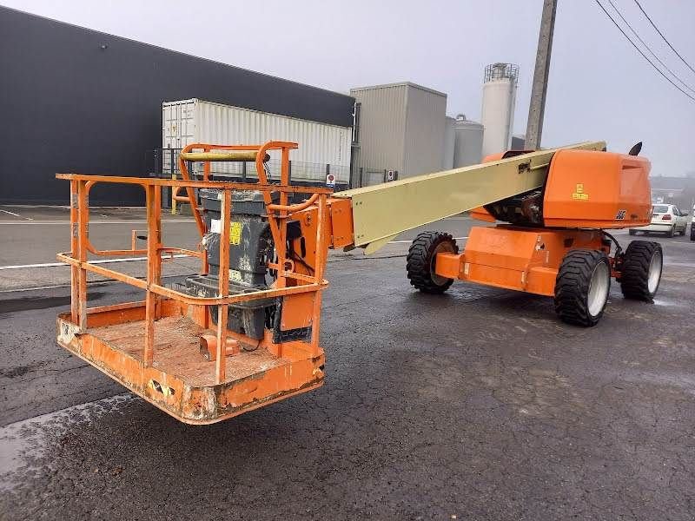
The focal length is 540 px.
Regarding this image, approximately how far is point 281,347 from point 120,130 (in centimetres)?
2150

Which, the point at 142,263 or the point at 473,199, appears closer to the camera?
the point at 473,199

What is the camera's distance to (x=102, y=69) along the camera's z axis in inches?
851

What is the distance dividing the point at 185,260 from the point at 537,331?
22.5ft

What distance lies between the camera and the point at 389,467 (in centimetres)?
332

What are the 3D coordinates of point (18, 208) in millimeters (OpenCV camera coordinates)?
(-11739, -1845, 19125)

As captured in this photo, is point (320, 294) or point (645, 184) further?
point (645, 184)

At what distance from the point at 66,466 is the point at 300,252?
6.80 ft

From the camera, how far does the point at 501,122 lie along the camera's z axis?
132ft

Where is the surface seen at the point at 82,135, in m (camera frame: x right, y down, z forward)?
(-10.58, -5.01, 21.36)

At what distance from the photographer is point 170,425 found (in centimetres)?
370

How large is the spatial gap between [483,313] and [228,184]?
5.32 m

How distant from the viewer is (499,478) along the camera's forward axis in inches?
129

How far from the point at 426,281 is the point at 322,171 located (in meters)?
18.0

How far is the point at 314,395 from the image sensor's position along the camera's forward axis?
4.34 meters

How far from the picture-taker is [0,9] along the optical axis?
61.6ft

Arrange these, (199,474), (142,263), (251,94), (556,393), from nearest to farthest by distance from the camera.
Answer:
(199,474) → (556,393) → (142,263) → (251,94)

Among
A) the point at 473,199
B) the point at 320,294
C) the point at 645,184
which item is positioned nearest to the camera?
the point at 320,294

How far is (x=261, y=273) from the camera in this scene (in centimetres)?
401

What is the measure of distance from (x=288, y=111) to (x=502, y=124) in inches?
738

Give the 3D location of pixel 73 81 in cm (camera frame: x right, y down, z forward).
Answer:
(-1065, -697, 2081)

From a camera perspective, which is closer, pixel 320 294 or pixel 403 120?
pixel 320 294

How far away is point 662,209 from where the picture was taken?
25.2 m
